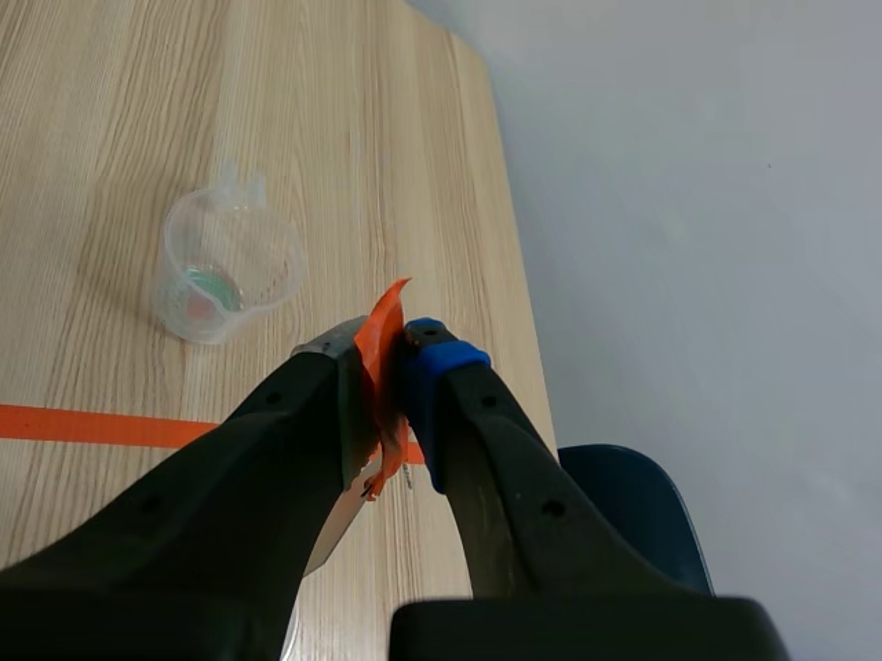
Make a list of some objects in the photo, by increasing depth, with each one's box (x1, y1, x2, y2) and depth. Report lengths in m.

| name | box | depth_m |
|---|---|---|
| orange tape strip | [0, 403, 424, 464] | 0.371 |
| clear plastic cup | [153, 165, 303, 344] | 0.444 |
| dark blue chair | [558, 445, 712, 595] | 0.595 |

